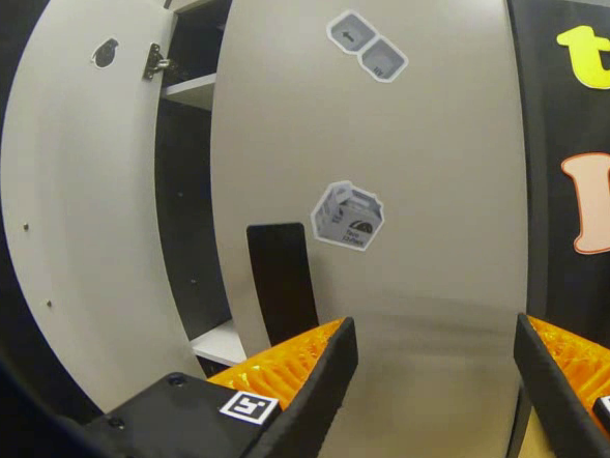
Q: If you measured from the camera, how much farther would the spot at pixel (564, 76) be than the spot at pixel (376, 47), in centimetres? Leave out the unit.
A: 36.6
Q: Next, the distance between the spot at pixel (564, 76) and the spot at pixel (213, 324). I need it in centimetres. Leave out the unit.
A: 112.7
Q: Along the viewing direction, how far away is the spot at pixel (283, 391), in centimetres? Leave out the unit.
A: 9.9
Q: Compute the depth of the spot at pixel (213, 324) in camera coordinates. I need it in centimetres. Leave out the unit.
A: 59.1
